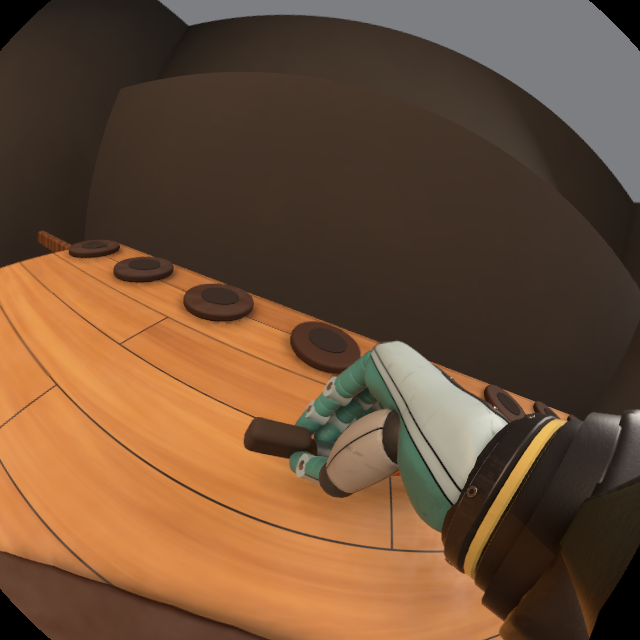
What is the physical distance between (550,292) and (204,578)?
3.586 feet

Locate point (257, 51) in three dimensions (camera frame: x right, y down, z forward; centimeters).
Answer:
(-44.9, -192.7, 102.2)

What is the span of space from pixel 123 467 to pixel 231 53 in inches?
92.60

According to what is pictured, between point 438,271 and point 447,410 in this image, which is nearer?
point 447,410

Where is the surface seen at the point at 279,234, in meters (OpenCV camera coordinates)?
(-0.124, -0.261, 0.733)

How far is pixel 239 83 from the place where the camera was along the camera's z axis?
559 mm

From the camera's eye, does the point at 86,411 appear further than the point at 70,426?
Yes

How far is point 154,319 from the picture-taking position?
13.42 inches

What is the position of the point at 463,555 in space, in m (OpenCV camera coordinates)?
(0.039, 0.063, 0.038)

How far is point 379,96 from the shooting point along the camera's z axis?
0.533m

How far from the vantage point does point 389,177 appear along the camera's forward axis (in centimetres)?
62.6

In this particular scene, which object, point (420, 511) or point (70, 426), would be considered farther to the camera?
point (70, 426)

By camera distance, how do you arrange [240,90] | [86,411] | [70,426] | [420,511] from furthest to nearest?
[240,90] → [86,411] → [70,426] → [420,511]

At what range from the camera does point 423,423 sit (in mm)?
74

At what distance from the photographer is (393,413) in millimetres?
95

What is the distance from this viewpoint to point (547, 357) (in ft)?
2.336

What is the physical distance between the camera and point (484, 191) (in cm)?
58.3

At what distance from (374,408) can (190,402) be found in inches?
7.51

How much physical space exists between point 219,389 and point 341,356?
206 millimetres

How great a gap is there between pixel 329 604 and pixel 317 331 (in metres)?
0.407

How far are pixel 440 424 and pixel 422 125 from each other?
2.691 feet

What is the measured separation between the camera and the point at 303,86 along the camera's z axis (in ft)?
1.803

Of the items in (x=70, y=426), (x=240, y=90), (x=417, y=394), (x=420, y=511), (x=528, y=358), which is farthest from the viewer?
(x=528, y=358)
